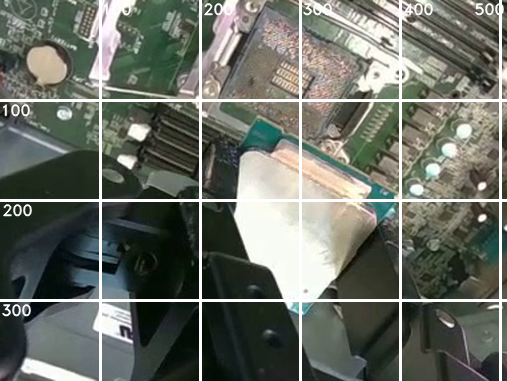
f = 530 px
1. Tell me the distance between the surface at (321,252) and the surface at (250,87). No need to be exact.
0.15 m
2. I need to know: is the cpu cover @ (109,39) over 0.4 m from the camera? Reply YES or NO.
NO
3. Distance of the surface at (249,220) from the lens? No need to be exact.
0.14 m
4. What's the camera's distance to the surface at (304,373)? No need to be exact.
0.07 m
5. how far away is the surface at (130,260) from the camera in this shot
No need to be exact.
0.10 m
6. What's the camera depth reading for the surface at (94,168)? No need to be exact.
0.10 m
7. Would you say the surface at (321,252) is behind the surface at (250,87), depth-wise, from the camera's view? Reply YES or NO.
NO
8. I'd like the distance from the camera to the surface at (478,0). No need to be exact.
0.25 m
